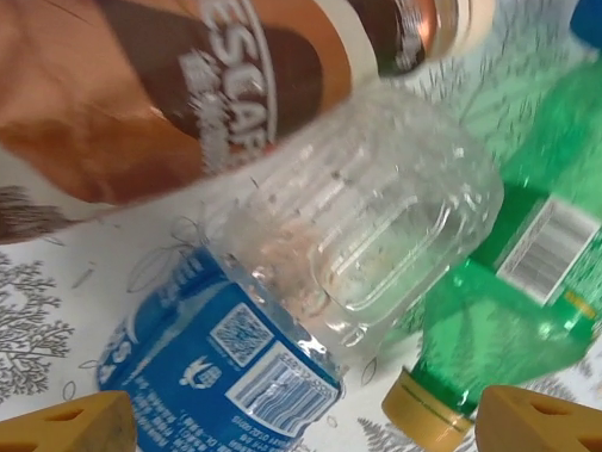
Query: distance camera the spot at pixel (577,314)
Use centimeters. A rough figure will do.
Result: 15 cm.
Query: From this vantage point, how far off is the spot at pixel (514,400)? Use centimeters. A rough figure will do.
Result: 8 cm.
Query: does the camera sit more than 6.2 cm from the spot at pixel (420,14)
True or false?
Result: True.
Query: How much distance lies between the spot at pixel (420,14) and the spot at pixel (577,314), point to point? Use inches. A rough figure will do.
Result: 4 in.
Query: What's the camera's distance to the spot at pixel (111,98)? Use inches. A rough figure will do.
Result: 4 in.
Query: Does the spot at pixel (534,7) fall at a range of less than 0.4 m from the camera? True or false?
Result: True.
